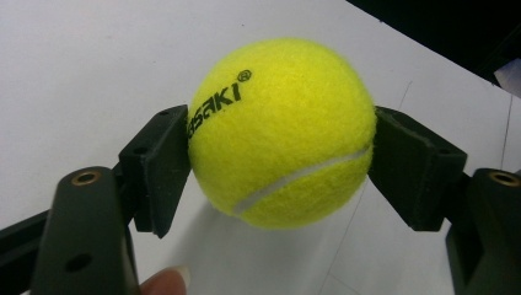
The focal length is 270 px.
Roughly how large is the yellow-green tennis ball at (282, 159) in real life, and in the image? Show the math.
Physical size ≈ 5.4 cm
Endpoints: (282, 38), (282, 228)
Size in the image = 228 - 38 = 190 px
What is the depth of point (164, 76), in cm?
18.9
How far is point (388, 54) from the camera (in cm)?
25.7
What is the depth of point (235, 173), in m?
0.067
